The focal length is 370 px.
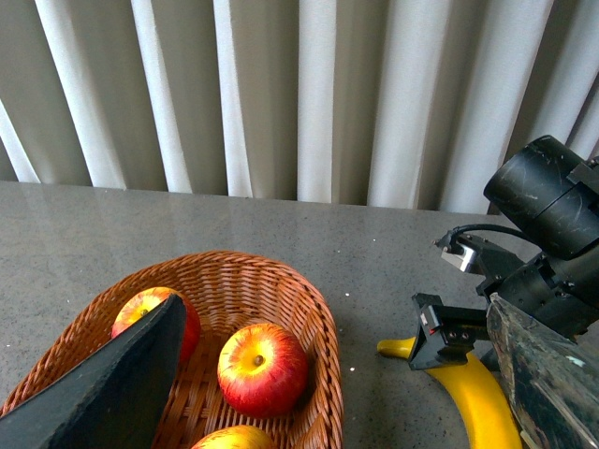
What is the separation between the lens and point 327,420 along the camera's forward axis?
0.24 meters

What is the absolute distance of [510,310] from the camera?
90 millimetres

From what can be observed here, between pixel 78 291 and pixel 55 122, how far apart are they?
383 millimetres

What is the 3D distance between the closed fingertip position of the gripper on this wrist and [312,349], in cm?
22.5

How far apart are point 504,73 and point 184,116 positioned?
0.49 metres

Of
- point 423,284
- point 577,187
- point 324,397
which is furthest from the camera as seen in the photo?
point 423,284

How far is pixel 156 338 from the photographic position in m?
0.08

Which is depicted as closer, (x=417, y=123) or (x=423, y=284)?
(x=423, y=284)

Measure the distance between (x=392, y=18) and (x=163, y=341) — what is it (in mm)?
559

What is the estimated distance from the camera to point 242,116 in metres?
0.58

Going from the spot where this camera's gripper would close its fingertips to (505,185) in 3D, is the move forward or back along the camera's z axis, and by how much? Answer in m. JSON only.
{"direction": "forward", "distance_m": 0.130}

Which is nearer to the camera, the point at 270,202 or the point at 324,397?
the point at 324,397

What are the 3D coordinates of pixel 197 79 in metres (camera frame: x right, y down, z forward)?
(-0.167, -0.246, 0.606)

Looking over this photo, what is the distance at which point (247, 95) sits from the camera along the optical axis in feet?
1.88

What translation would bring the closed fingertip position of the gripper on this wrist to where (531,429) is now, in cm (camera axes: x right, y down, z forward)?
(4.2, 2.3, -2.0)

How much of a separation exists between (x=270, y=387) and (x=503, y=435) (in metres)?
0.18

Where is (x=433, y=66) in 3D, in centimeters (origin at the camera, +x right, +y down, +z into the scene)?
(19.0, -23.0, 52.4)

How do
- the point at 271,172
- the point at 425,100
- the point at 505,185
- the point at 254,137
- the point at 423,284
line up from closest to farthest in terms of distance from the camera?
the point at 505,185, the point at 423,284, the point at 425,100, the point at 254,137, the point at 271,172

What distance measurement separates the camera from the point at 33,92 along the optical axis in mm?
637

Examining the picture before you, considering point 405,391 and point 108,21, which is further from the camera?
point 108,21

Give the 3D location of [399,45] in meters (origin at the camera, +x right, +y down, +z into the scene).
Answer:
(0.141, -0.260, 0.524)

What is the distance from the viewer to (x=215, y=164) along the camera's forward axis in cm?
70.2

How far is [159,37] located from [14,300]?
1.314 feet

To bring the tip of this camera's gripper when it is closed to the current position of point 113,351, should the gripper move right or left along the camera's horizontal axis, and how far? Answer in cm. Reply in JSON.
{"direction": "left", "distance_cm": 4.6}

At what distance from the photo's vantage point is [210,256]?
40.7 cm

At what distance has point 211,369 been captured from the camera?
34.5 centimetres

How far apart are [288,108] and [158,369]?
58.9cm
